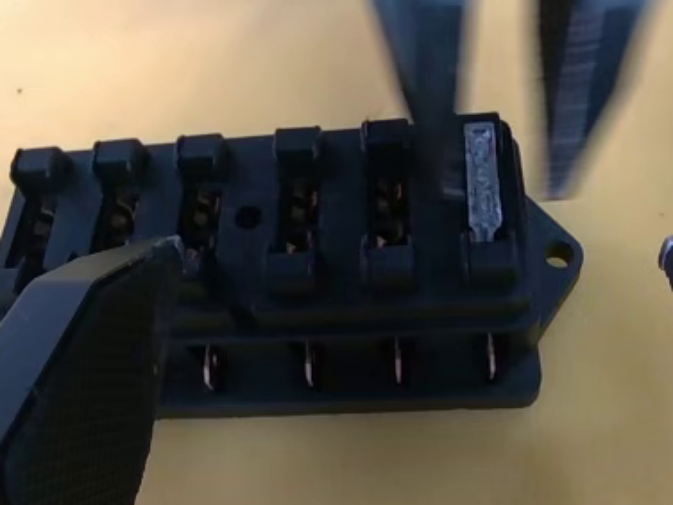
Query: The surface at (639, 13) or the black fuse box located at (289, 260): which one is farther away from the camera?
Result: The black fuse box located at (289, 260).
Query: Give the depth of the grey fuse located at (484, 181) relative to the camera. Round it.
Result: The camera is 11 centimetres from the grey fuse located at (484, 181).
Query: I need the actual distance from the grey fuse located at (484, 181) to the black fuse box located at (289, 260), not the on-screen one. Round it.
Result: Roughly 3 centimetres.
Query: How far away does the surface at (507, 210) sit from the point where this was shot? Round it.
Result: Roughly 11 centimetres from the viewpoint.
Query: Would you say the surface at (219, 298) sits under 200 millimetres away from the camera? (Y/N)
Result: Y
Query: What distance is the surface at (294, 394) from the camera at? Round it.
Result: 12 centimetres or so.
